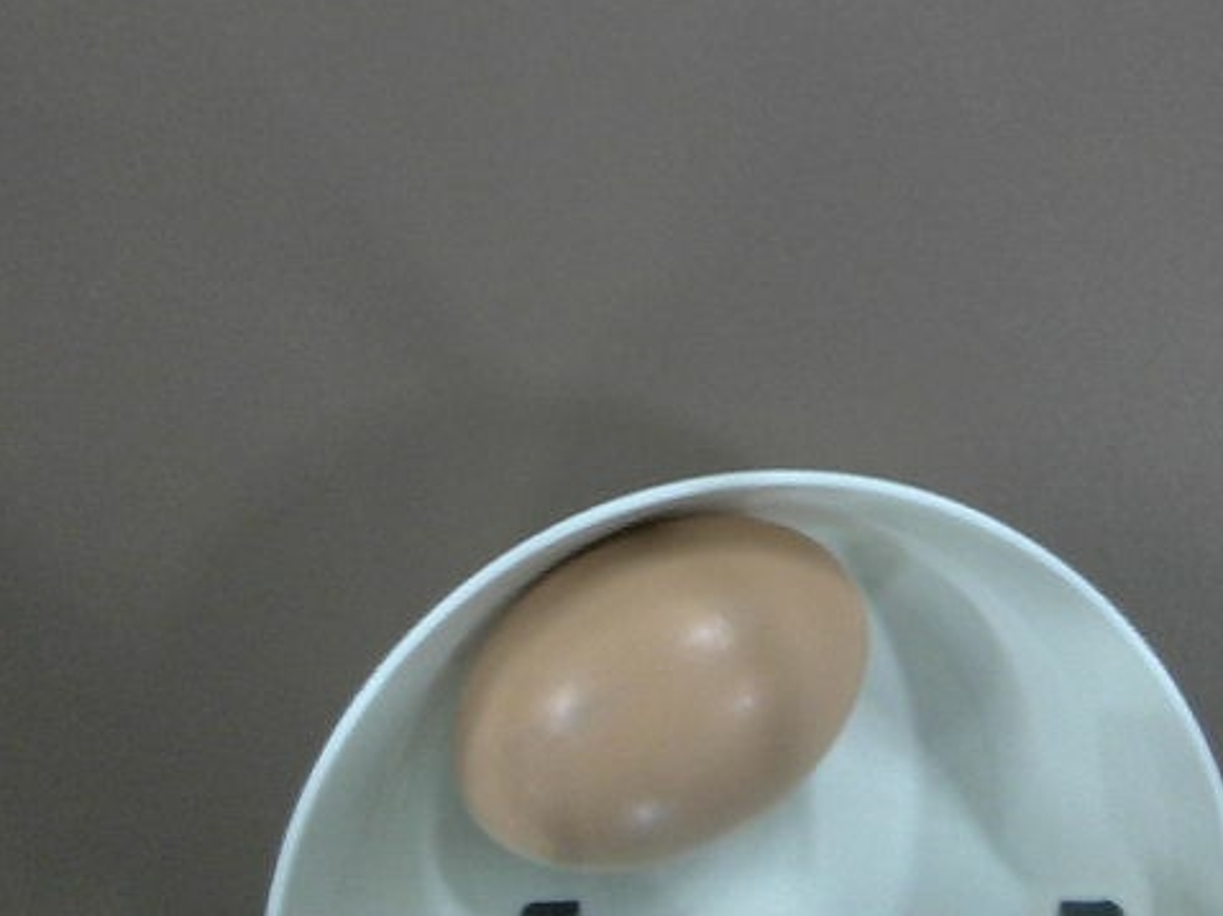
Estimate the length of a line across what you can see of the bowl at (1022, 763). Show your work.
Actual size ≈ 10.2 cm
Edge pixels: (359, 693), (1178, 693)
Size in the image = 1178 - 359 = 819 px
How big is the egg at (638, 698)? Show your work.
Actual size ≈ 5.8 cm
Edge pixels: (457, 789), (858, 589)
Size in the image = √((858 - 457)² + (789 - 589)²) = 448 px
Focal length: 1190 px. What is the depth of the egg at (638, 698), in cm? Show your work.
Depth = focal length × actual size / size in the image = 1190 × 5.8 / 448 = 15.4 cm
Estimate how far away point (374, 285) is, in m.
0.186
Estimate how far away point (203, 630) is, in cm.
18.2
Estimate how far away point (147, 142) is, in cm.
18.2
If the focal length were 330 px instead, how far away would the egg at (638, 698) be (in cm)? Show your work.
Depth = focal length × actual size / size in the image = 330 × 5.8 / 448 = 4.3 cm
